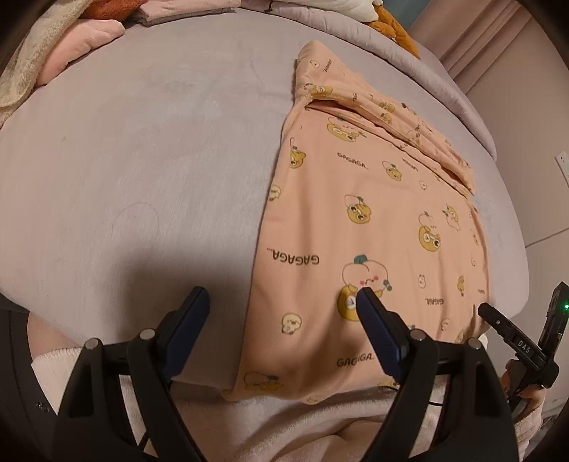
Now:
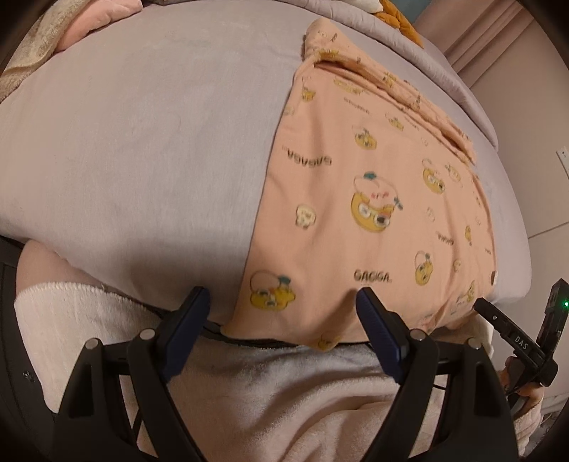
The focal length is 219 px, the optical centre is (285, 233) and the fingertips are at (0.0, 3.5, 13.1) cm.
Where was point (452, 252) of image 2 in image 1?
[441, 311]
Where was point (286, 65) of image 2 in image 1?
[274, 113]
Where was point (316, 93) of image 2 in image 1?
[307, 153]
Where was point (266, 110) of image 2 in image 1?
[250, 190]
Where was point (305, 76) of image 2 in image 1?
[294, 132]
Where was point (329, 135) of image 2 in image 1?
[319, 217]
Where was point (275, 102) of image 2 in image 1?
[261, 175]
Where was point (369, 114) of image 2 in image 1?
[364, 168]
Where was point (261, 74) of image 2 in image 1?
[245, 132]
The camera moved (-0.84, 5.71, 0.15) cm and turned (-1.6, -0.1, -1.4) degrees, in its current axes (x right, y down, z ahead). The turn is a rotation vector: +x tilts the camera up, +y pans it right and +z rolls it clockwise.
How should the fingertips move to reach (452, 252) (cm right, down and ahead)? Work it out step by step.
Same point in image 1: (441, 311)
Lens distortion: too large to triangulate
Depth by eye ≈ 16.0 cm
Right of the camera ≈ 15.7 cm
Down from the camera ≈ 1.8 cm
Offset = (right, down, depth) − fingertips = (15.7, 1.8, 16.0) − (0.0, 3.5, 13.1) = (15.7, -1.7, 2.9) cm
Between the fingers? no
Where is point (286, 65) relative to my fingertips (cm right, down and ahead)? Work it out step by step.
Same point in image 1: (274, 113)
Lens distortion: too large to triangulate
Depth by eye ≈ 18.1 cm
Right of the camera ≈ 0.1 cm
Down from the camera ≈ -17.7 cm
Offset = (right, down, depth) − fingertips = (0.1, -17.7, 18.1) − (0.0, 3.5, 13.1) = (0.1, -21.2, 5.0) cm
Between the fingers? no
